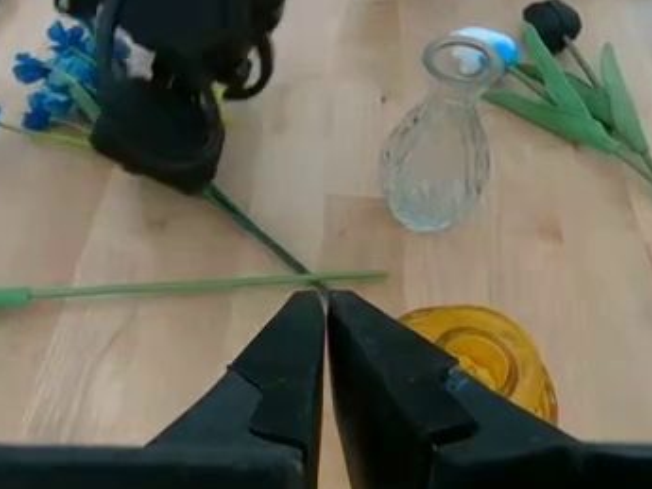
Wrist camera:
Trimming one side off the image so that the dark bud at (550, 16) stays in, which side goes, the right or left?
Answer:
left
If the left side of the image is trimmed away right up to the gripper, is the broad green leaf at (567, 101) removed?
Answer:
no
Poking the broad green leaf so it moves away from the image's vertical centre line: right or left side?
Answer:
left
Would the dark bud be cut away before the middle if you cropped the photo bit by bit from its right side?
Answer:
yes
